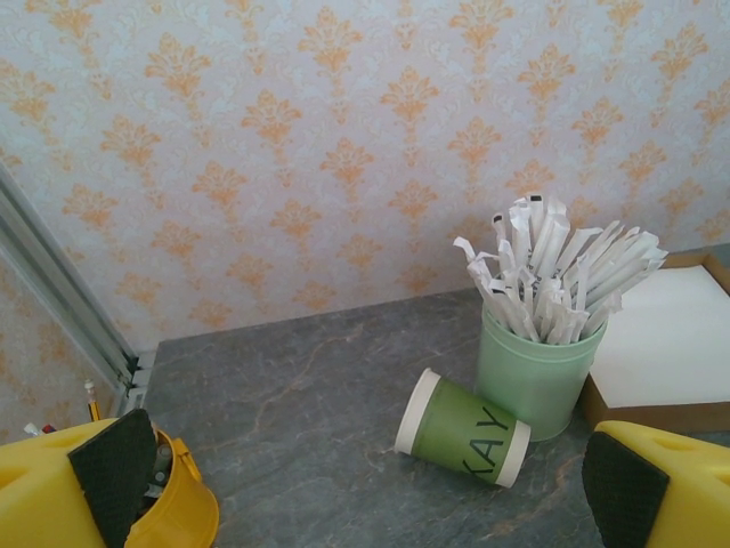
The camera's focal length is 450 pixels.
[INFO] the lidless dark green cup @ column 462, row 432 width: 73 mm
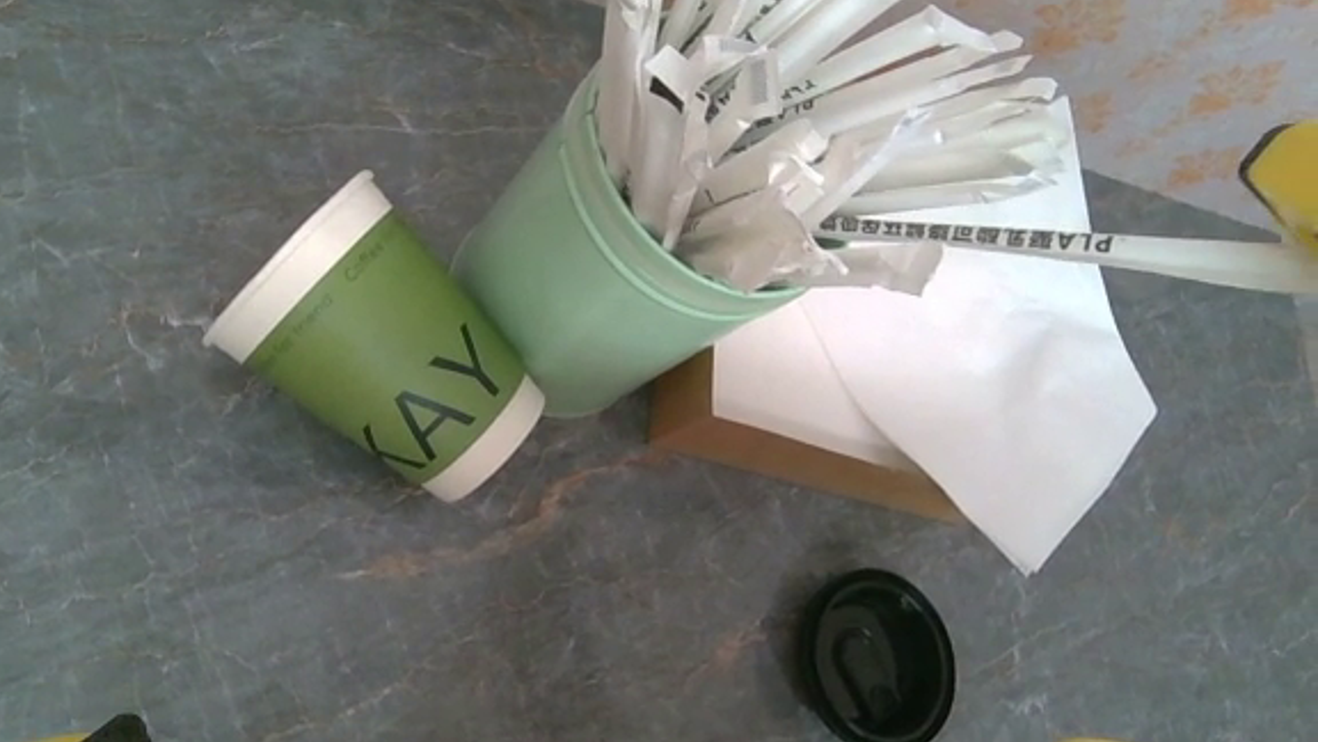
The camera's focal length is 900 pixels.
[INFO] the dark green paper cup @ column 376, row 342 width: 71 mm
